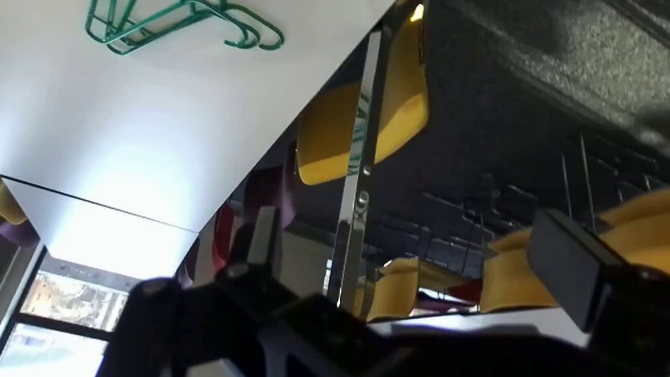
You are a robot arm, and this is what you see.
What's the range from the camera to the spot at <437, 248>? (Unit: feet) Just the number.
12.0
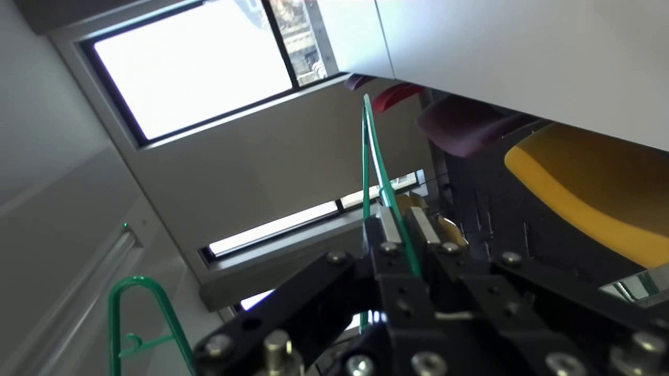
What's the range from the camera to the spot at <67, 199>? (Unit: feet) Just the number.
5.8
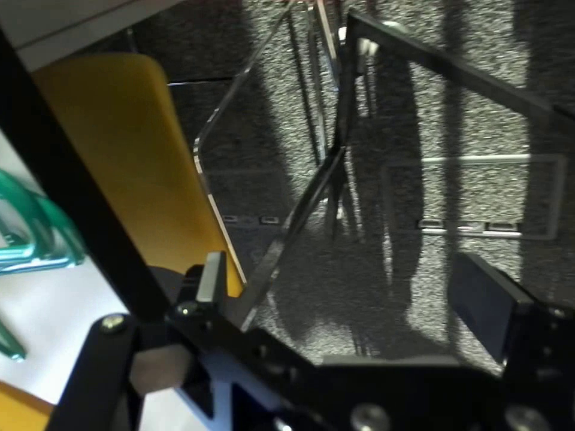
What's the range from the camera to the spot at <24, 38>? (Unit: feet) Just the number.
0.8
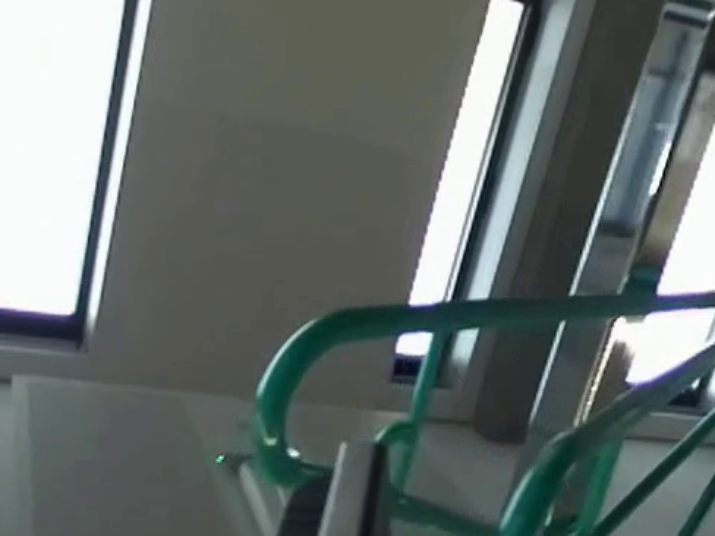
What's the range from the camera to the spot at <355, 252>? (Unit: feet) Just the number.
12.5
